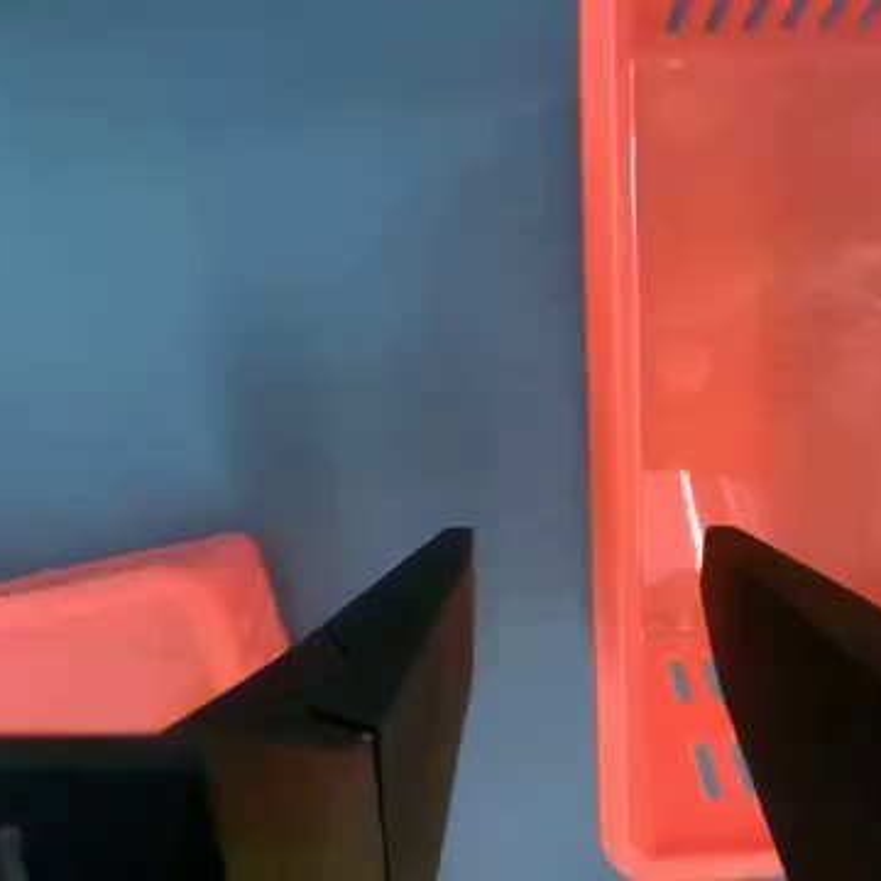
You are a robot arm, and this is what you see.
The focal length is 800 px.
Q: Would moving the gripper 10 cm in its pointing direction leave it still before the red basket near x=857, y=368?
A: no
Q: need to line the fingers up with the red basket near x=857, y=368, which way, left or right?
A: right
